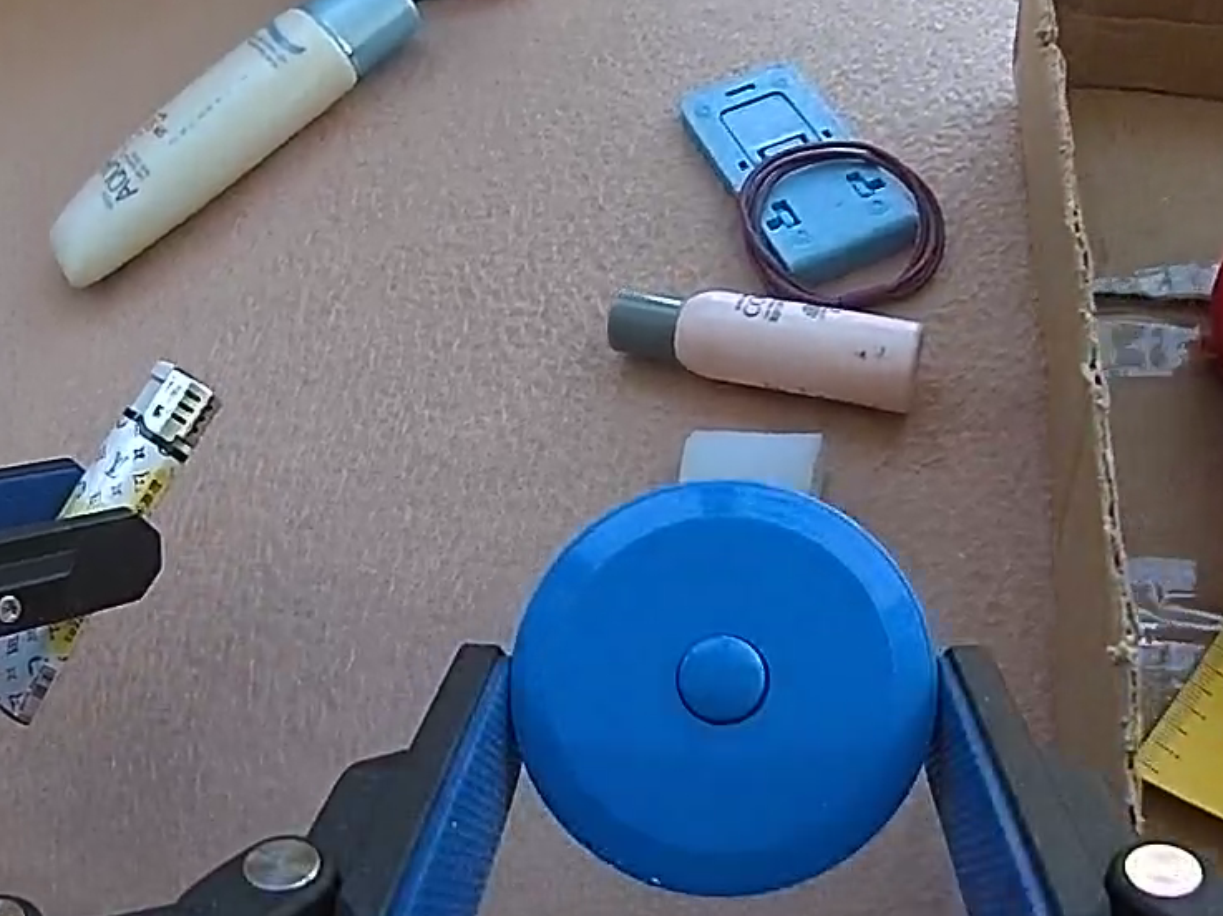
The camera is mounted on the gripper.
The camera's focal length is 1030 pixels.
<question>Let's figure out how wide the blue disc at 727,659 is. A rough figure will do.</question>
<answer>about 0.05 m</answer>
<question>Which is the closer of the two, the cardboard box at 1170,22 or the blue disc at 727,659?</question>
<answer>the blue disc</answer>
